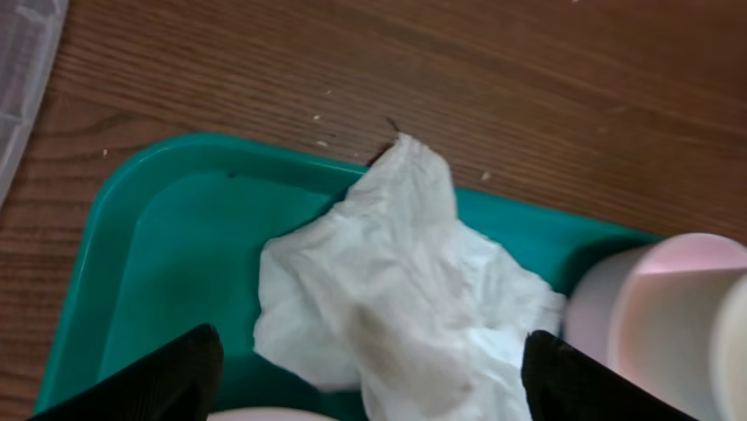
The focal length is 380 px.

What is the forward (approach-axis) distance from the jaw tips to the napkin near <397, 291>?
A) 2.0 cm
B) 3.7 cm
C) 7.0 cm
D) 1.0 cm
C
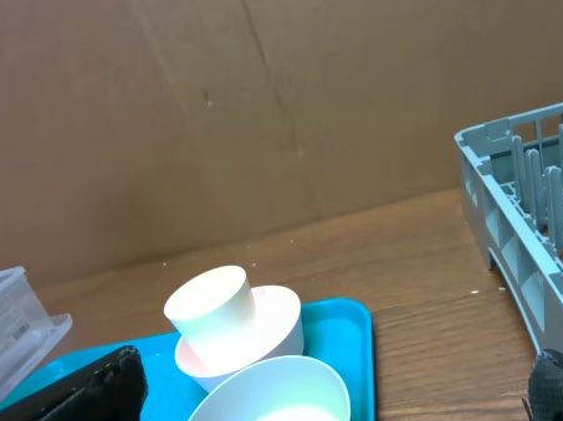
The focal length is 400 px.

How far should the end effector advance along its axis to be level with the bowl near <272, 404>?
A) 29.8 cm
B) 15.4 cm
B
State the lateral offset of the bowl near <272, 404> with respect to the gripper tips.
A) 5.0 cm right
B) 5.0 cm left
B
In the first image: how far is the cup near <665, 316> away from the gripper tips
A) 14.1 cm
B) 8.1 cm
A
